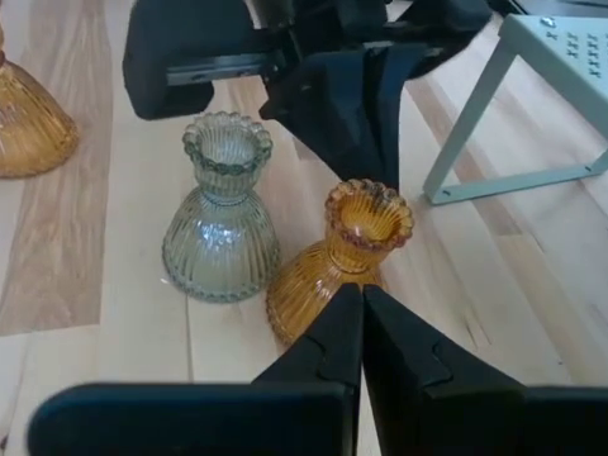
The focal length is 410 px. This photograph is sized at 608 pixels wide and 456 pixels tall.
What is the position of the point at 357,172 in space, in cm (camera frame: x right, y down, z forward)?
(2.5, -2.5, 19.0)

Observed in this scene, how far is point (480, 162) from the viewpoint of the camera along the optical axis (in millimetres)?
348

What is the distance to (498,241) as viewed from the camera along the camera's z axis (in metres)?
0.29

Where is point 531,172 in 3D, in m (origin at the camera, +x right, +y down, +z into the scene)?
(0.198, -0.048, 0.351)

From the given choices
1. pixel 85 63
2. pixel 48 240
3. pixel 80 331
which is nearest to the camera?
pixel 80 331

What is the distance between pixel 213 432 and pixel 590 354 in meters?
0.29

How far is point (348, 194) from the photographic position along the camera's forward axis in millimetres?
178

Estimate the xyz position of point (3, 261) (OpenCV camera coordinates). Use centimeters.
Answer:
(-15.7, 1.8, 22.2)

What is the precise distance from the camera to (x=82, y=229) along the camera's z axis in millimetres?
241

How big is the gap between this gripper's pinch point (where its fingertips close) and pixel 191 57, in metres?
0.12

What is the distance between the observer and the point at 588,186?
14.04 inches

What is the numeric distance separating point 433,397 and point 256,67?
16.4 cm

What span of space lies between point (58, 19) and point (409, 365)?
418mm

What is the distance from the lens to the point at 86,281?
22.3cm

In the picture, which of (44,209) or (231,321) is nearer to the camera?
(231,321)

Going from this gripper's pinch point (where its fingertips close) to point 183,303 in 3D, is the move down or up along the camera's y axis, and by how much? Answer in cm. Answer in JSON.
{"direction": "down", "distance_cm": 2.1}

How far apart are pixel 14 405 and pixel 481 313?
0.25 meters

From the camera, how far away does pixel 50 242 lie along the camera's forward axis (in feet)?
0.77

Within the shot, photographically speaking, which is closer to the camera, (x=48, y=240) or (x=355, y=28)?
(x=355, y=28)

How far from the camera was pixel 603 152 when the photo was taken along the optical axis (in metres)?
0.40

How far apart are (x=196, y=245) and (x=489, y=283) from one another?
18.9 cm

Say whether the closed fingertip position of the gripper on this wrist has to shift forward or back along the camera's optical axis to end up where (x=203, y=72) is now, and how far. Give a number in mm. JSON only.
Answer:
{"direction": "forward", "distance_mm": 67}

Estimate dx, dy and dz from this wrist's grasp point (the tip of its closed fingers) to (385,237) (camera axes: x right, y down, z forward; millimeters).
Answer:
(21, -15, 74)

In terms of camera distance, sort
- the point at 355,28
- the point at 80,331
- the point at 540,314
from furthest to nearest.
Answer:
the point at 540,314, the point at 80,331, the point at 355,28

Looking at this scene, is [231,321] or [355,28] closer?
[355,28]

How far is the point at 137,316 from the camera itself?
0.22 metres

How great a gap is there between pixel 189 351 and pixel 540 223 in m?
0.27
